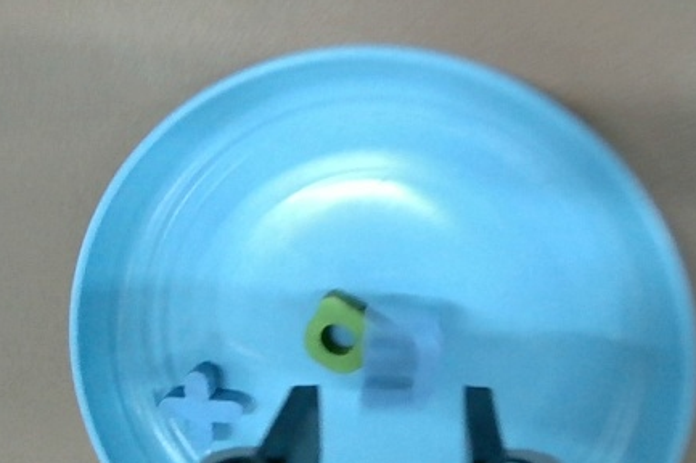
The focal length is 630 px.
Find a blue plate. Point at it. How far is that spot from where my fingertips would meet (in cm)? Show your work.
Where the fingertips would meet: at (388, 445), depth ≈ 16.4 cm
Blue plate: at (381, 174), depth ≈ 20.2 cm
Ahead = object depth − fingertip depth = 20.2 − 16.4 = 3.8 cm
Right of the fingertips ≈ -0.5 cm
Down from the fingertips ≈ -7.4 cm
Straight-line distance = √(ahead² + right² + down²) = √(3.8² + (-0.5)² + (-7.4)²) = 8.3 cm
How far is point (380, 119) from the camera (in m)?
0.193
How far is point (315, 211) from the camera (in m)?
0.206
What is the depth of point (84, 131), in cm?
21.3
